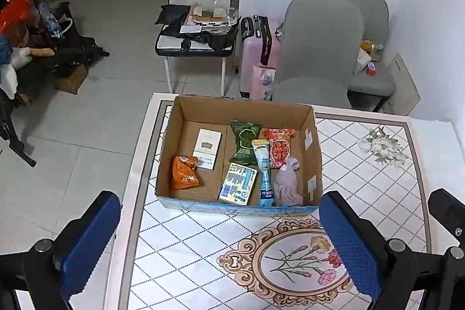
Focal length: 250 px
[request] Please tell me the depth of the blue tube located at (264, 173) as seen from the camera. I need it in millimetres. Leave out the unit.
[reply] 554
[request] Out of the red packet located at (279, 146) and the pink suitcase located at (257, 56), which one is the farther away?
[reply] pink suitcase
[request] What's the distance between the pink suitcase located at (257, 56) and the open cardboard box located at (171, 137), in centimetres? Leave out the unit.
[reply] 89.7
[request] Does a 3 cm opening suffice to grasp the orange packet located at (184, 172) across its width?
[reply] no
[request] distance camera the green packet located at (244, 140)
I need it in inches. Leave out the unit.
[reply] 23.7
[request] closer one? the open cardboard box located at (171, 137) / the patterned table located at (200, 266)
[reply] patterned table
